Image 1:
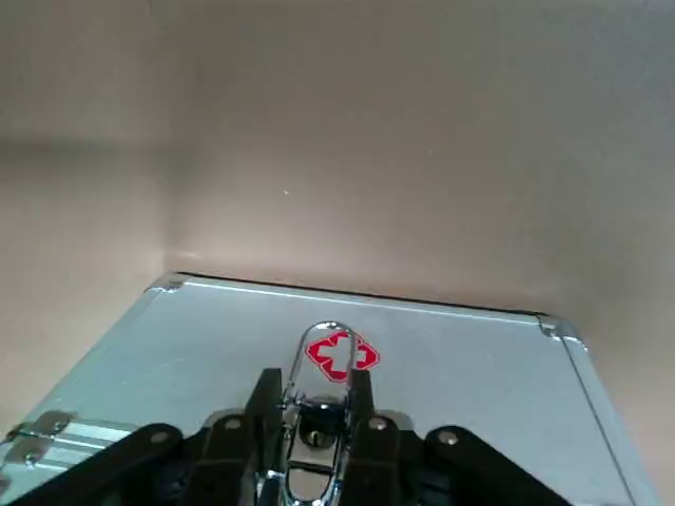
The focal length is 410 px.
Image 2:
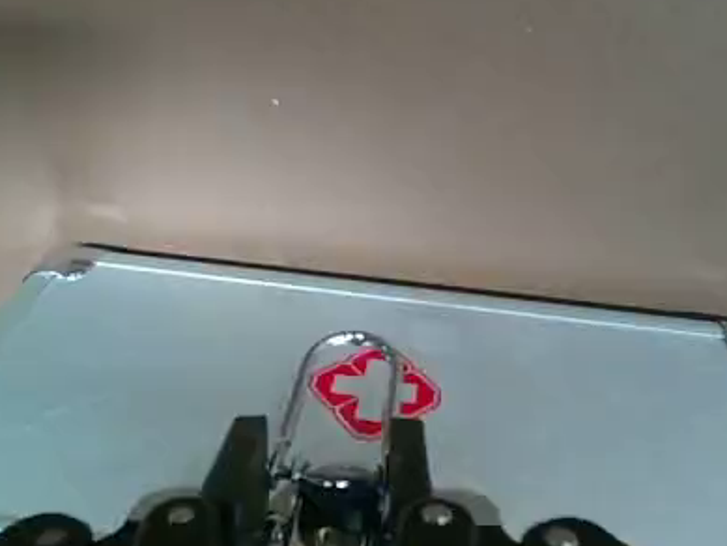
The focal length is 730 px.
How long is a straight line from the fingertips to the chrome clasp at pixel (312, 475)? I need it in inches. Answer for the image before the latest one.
1.2
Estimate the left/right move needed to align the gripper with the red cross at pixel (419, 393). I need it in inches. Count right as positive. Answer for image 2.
0.8
